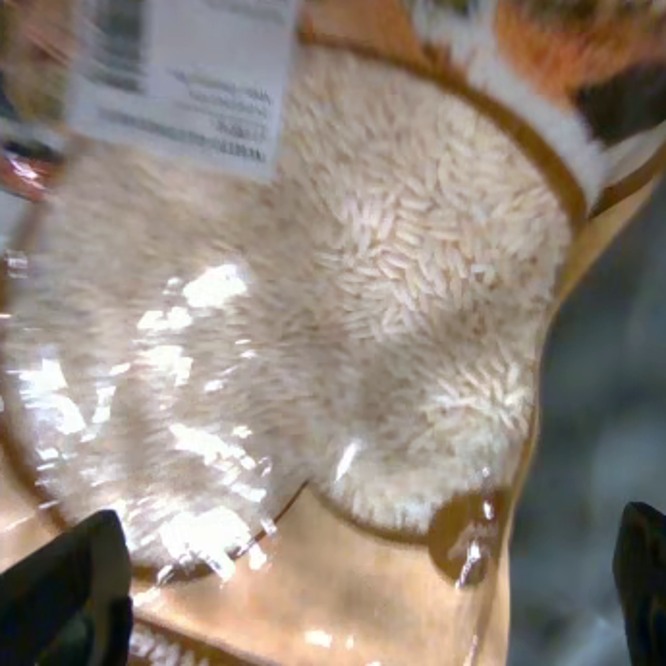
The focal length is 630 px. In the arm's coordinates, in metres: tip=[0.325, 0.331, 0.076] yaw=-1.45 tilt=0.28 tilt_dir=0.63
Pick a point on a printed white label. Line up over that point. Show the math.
Printed white label: pixel (184, 60)
Going straight down, the gripper lands at: (393, 455)
Gap right in the image: about -0.043 m
Gap up in the image: about 0.077 m
Image right, in the arm's axes = (cos(yaw), sin(yaw)) = (cos(-1.45), sin(-1.45)) = (0.121, -0.993)
Image up, in the arm's axes = (-sin(yaw), cos(yaw)) = (0.993, 0.121)
Move = gap right * image right + gap up * image up = -0.043 * (0.121, -0.993) + 0.077 * (0.993, 0.121) = (0.071, 0.052) m
Target = tip + move = (0.325, 0.331) + (0.071, 0.052) = (0.396, 0.383) m
Length of the move = sqrt(0.071^2 + 0.052^2) = 0.088 m
Lined up before the move (within 0.02 m)? 0.088 >= 0.02, so no
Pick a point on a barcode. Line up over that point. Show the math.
Barcode: pixel (118, 66)
Going straight down, the gripper lands at: (393, 455)
Gap right in the image: about -0.058 m
Gap up in the image: about 0.077 m
Image right, in the arm's axes = (cos(yaw), sin(yaw)) = (cos(-1.45), sin(-1.45)) = (0.121, -0.993)
Image up, in the arm's axes = (-sin(yaw), cos(yaw)) = (0.993, 0.121)
Move = gap right * image right + gap up * image up = -0.058 * (0.121, -0.993) + 0.077 * (0.993, 0.121) = (0.069, 0.067) m
Target = tip + move = (0.325, 0.331) + (0.069, 0.067) = (0.394, 0.398) m
Length of the move = sqrt(0.069^2 + 0.067^2) = 0.096 m
Lined up before the move (within 0.02 m)? 0.096 >= 0.02, so no
